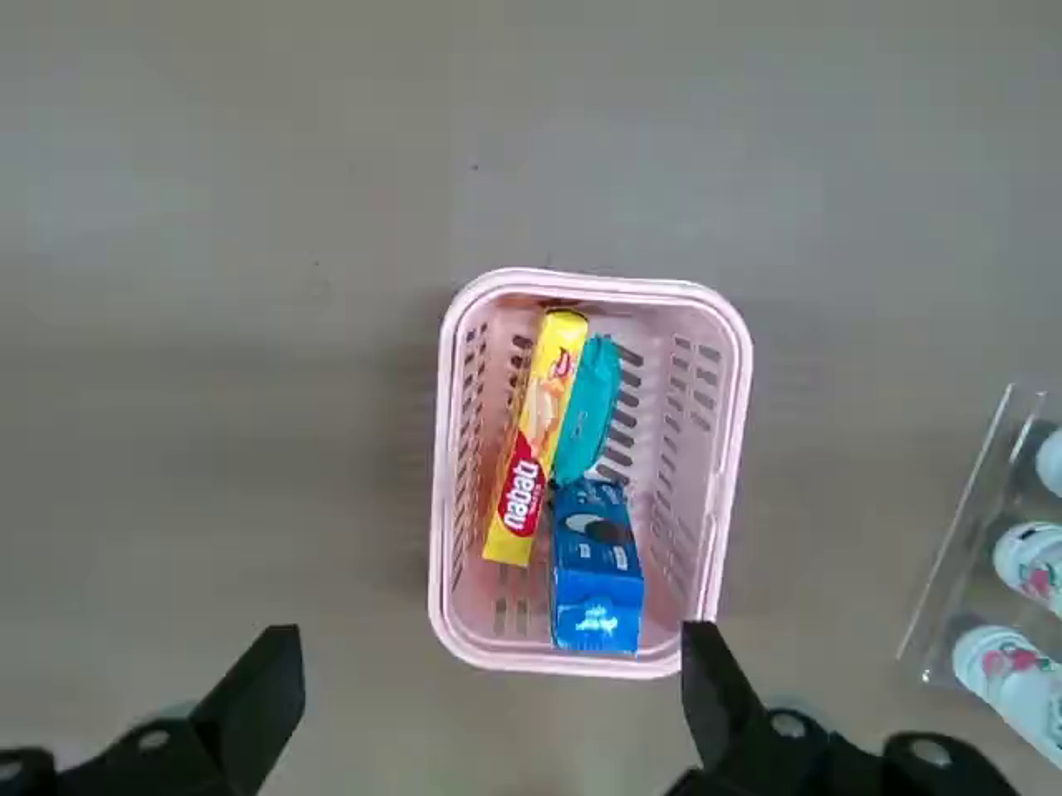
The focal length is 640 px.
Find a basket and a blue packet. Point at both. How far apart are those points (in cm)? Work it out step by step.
Basket: at (583, 286), depth ≈ 39.8 cm
Blue packet: at (593, 582), depth ≈ 41.2 cm
Difference across the image ≈ 18.8 cm
Depth difference = 41.2 - 39.8 = 1.4 cm
Distance = √(difference across the image² + depth difference²) = √(18.8² + 1.4²) = 18.9 cm
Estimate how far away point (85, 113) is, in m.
0.52
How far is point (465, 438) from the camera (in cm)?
46.6
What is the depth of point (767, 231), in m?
0.54
